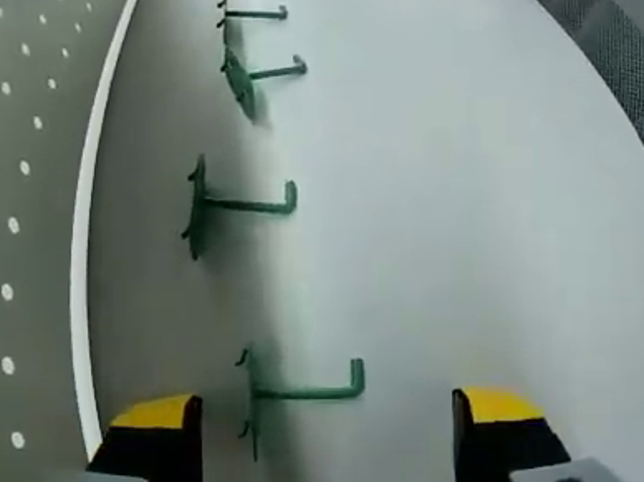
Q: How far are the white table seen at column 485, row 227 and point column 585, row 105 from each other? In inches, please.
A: 5.4 inches
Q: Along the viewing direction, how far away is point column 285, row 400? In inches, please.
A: 4.8 inches
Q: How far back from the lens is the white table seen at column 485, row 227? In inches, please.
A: 5.7 inches
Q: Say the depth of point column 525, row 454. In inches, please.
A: 2.5 inches
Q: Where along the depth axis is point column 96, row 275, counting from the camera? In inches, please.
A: 5.5 inches
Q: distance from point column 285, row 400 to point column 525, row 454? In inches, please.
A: 3.4 inches
